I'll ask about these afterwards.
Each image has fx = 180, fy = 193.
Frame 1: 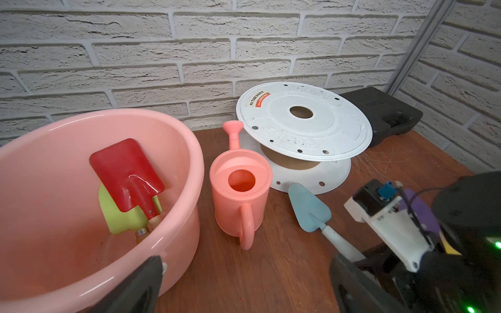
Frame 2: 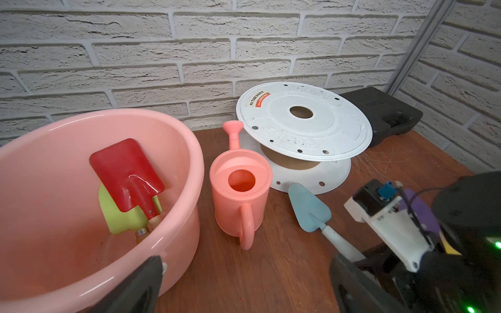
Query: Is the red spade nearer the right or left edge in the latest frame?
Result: left
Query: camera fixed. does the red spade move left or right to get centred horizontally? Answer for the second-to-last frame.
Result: right
